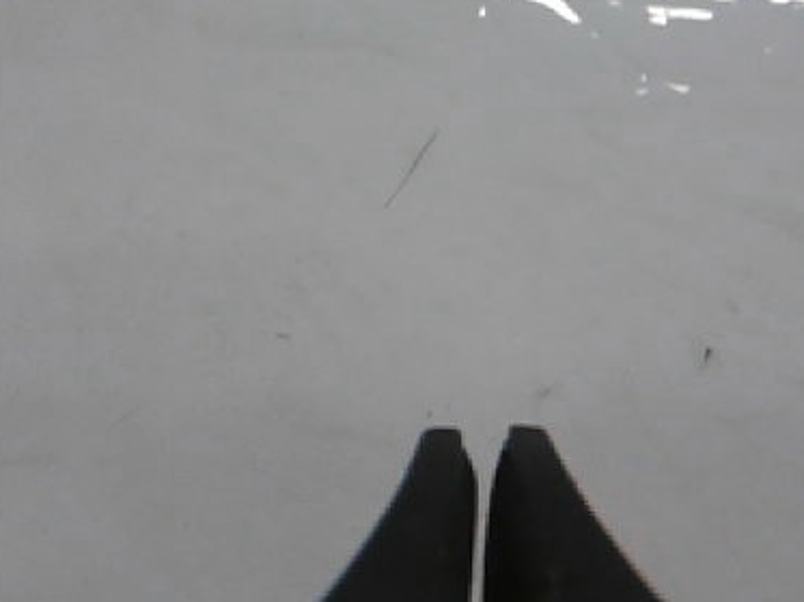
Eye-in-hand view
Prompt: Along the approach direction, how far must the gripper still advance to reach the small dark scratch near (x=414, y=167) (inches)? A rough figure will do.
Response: 4 in

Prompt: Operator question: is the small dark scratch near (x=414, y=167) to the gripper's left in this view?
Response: yes

